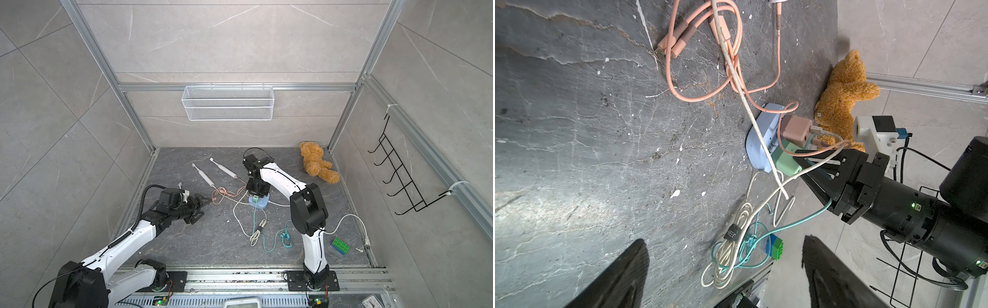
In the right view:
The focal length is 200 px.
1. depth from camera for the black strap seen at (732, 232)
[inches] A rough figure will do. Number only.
14
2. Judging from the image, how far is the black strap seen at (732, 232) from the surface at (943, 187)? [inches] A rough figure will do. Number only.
11
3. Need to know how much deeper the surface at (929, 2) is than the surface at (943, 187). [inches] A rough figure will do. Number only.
9
